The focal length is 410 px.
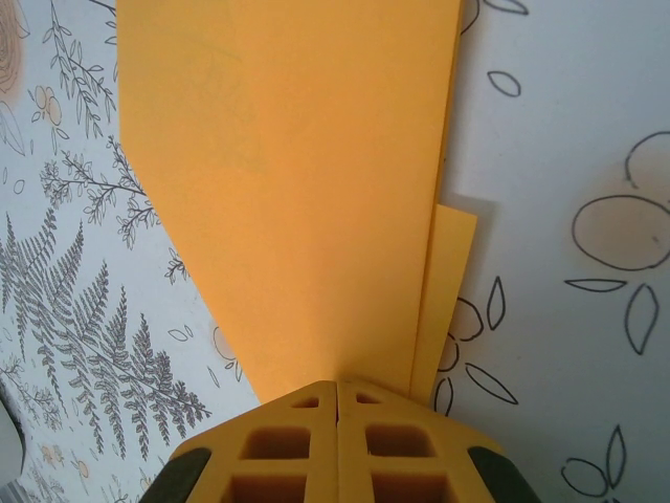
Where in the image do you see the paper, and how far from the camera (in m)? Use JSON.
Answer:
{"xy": [304, 190], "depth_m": 0.084}

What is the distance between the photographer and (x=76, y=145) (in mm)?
140

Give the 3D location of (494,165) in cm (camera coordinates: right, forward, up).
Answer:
(2.6, 6.7, 1.4)

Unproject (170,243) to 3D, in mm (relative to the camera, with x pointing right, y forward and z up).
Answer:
(-49, 121, 2)

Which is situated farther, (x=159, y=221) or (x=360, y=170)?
(x=159, y=221)

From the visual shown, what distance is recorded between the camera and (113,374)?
6.17 inches

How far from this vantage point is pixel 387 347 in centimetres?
8.2

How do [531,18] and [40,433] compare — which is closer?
[531,18]

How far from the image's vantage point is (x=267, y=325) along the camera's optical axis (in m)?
0.101

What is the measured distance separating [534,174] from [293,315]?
5.7 centimetres

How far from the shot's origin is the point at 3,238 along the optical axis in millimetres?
193

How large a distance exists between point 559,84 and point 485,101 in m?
0.011

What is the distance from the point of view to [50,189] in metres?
0.157

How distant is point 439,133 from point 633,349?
4.4 centimetres

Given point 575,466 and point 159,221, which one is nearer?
point 575,466

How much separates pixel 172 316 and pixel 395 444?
8.2 cm

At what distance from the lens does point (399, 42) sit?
68 mm

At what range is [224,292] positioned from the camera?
108 mm
